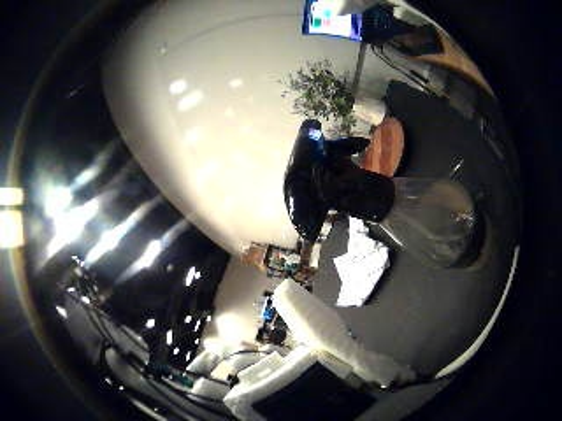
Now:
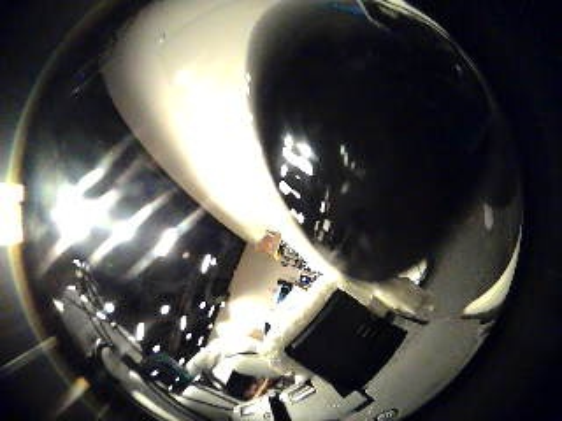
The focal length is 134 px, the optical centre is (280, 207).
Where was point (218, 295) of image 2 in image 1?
[204, 309]
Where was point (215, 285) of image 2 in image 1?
[200, 299]
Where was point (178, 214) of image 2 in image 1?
[162, 225]
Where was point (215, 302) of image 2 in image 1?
[201, 316]
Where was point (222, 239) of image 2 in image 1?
[205, 252]
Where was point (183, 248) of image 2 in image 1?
[167, 260]
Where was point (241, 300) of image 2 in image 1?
[227, 315]
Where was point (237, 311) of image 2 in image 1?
[224, 325]
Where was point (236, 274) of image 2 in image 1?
[220, 288]
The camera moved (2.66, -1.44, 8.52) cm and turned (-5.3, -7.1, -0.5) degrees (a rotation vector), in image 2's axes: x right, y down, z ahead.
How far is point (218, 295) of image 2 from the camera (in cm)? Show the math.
Same point in image 1: (204, 309)
Lens distortion: too large to triangulate
Estimated depth ≈ 458.8 cm
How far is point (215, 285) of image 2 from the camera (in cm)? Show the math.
Same point in image 1: (200, 299)
Lens distortion: too large to triangulate
Estimated depth ≈ 434.3 cm
